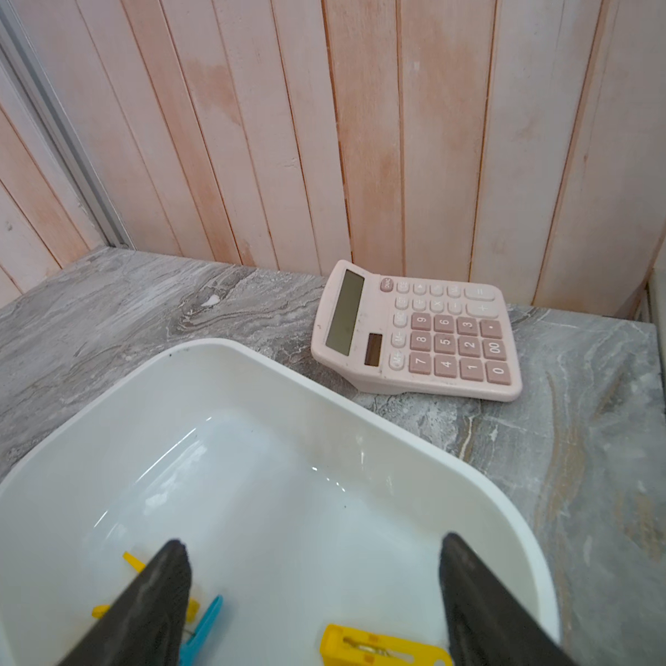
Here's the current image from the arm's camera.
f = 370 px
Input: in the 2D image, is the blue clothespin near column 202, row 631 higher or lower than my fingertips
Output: lower
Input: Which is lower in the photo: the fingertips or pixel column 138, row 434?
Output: the fingertips
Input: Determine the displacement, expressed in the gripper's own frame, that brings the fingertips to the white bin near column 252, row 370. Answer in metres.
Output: left by 0.039 m, then down by 0.034 m, then forward by 0.140 m
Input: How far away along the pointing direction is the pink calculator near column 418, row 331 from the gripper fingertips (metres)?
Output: 0.192 m
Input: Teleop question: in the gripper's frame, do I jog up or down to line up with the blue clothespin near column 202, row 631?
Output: down
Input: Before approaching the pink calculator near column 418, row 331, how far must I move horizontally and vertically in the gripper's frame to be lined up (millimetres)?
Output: right by 79 mm, then down by 33 mm
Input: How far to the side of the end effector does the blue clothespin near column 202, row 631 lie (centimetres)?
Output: left by 5.4 cm
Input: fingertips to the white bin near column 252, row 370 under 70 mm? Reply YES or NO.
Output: NO
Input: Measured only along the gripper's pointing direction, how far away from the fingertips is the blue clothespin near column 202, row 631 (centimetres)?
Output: 4.0 cm
